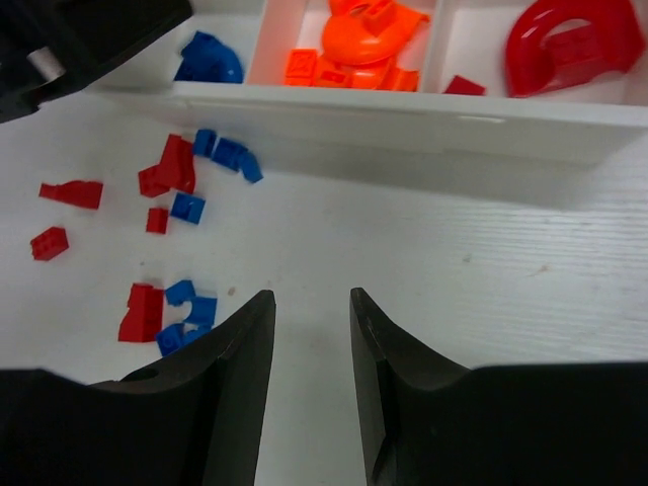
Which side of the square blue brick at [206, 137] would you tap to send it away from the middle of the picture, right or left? Right
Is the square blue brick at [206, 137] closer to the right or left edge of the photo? Left
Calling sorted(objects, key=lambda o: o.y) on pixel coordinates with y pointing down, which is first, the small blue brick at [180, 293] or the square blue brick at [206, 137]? The square blue brick
